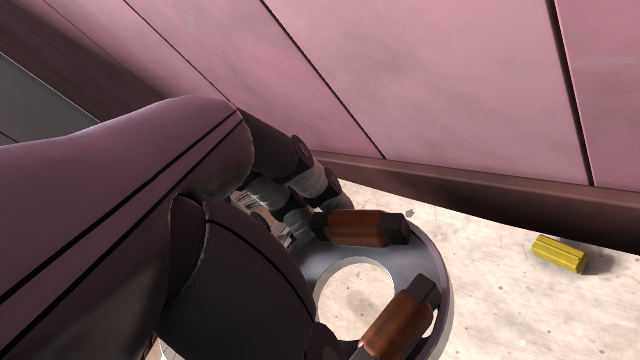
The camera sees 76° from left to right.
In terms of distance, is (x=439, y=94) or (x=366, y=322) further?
(x=439, y=94)

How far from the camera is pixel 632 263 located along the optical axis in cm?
20.9

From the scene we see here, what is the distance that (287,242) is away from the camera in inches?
13.38

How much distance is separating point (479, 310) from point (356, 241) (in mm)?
112

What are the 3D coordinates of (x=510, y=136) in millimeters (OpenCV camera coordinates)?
(147, -34, 318)

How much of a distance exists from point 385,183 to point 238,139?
39.0 cm

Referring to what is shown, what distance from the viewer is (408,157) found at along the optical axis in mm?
432

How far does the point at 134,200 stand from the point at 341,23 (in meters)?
0.265

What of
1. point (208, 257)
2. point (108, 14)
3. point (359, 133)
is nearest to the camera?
point (208, 257)

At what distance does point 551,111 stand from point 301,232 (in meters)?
0.193

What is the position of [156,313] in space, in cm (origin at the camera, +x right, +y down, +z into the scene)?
(-2.6, 2.2, 6.6)

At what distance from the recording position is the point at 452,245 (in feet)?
0.885

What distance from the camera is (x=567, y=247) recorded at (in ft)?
0.725

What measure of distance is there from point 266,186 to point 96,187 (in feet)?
0.405

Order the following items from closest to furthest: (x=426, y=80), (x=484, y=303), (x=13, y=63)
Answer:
(x=484, y=303), (x=426, y=80), (x=13, y=63)

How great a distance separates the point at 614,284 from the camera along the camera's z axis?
0.209 metres

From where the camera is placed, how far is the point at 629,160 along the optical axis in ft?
0.912

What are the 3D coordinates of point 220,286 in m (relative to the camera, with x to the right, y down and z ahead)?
(-0.018, 0.019, 0.074)

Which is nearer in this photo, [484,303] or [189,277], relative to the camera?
[189,277]

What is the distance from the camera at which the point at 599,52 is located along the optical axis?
219 millimetres

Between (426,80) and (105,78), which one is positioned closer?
(426,80)

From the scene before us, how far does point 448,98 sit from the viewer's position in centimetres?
31.4

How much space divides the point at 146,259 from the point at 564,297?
22.6cm
